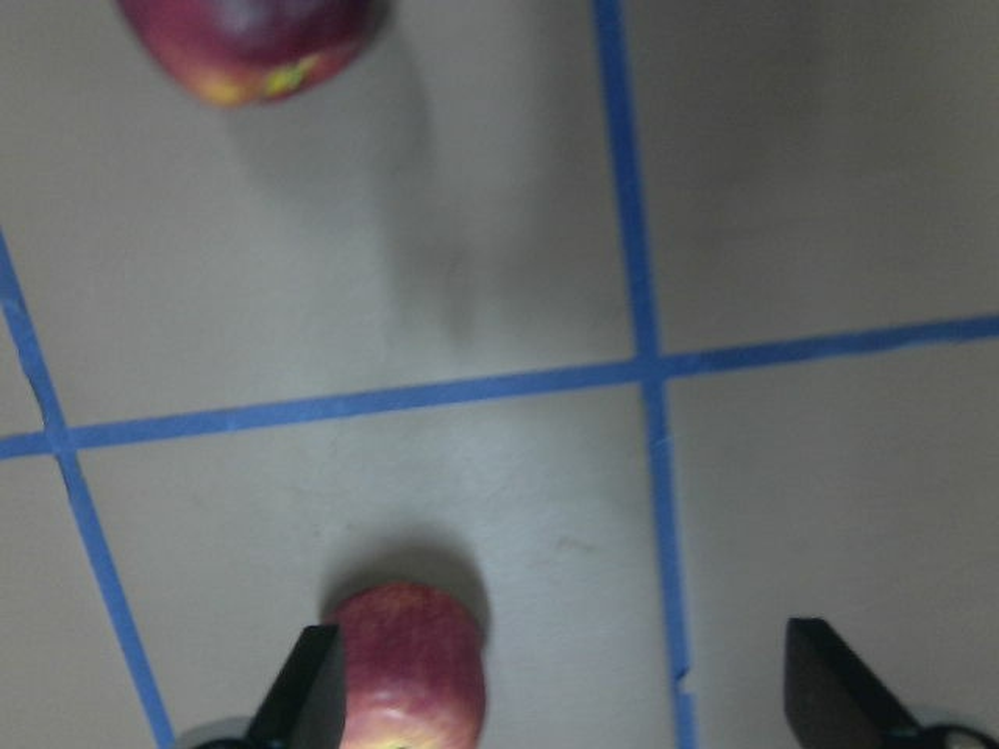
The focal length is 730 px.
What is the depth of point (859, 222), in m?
0.280
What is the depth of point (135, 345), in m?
0.298
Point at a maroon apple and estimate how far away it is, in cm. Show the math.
Location: (250, 39)
Edges: (149, 53), (359, 53)
Apparent size = 359 - 149 = 210 px
Physical size ~ 6.2 cm
Distance = focal length * physical size / apparent size = 730 * 6.2 / 210 = 21.6 cm
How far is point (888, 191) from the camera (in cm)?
27.6
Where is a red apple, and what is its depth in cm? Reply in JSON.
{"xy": [409, 663], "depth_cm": 27.7}
